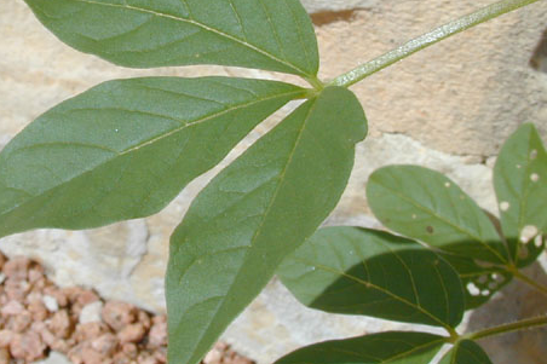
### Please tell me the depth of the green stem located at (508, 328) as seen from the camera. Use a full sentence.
Measured from the camera, the green stem located at (508, 328) is 32.3cm away.

